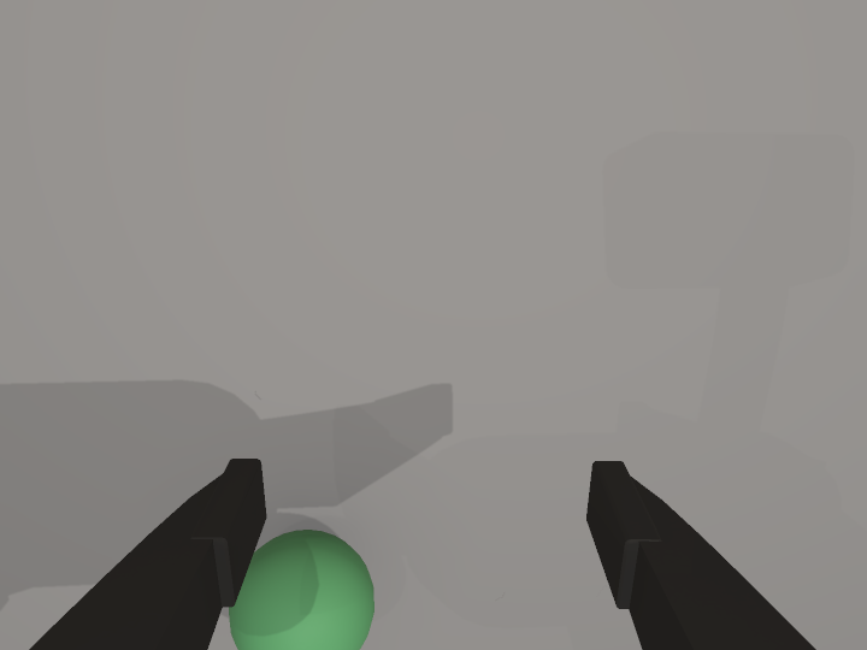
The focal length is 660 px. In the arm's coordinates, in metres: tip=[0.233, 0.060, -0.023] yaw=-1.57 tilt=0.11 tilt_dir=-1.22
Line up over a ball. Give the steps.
Ball: pixel (304, 596)
Spot straight below the gripper: (408, 386)
Gap right in the picture ≈ -0.031 m
Gap up in the picture ≈ -0.045 m
Picture right, in the arm's axes = (cos(yaw), sin(yaw)) = (cos(-1.57), sin(-1.57)) = (0.001, -1.000)
Picture up, in the arm's axes = (-sin(yaw), cos(yaw)) = (1.000, 0.001)
Move = gap right * picture right + gap up * picture up = -0.031 * (0.001, -1.000) + (-0.045) * (1.000, 0.001) = (-0.045, 0.031) m
Goal = tip + move = (0.233, 0.060) + (-0.045, 0.031) = (0.188, 0.091) m
Length of the move = sqrt((-0.045)^2 + 0.031^2) = 0.055 m
Lined up to begin with (within 0.02 m)? 0.055 >= 0.02, so no
